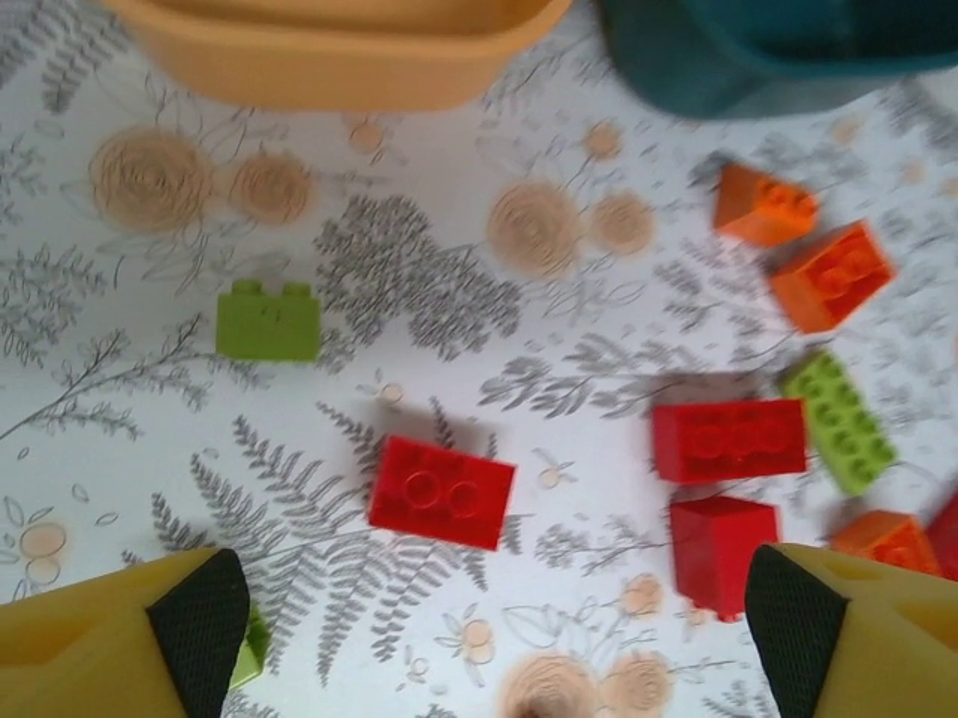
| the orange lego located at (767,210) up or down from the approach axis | Up |
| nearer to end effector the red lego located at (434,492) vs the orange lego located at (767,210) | The red lego |
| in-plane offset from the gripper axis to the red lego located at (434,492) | Left: 20 millimetres, down: 60 millimetres |
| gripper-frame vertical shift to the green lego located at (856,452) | Down: 84 millimetres |
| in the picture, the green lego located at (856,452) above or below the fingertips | Above |
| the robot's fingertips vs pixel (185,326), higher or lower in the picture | Lower |
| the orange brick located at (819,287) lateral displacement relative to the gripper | Right: 149 millimetres |
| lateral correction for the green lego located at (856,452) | Right |
